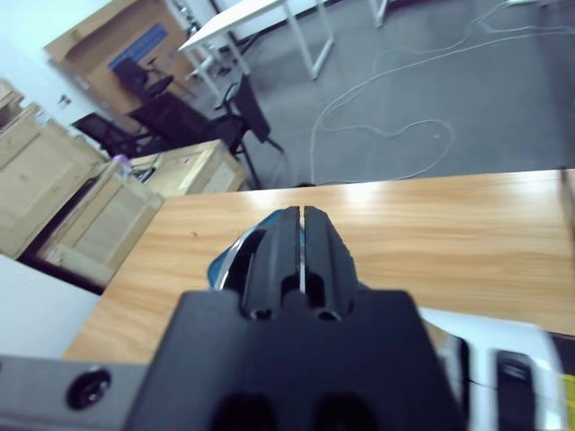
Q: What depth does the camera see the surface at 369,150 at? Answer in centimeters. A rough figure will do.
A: 182 centimeters, roughly.
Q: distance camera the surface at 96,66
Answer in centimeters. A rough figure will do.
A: Roughly 358 centimeters from the viewpoint.
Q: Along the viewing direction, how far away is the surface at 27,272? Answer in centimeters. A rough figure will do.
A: About 70 centimeters.
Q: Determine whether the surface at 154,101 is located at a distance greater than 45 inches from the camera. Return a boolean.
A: True
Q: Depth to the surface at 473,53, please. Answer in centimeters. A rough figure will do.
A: It's roughly 194 centimeters from the lens.
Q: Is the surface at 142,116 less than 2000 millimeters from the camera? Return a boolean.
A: True
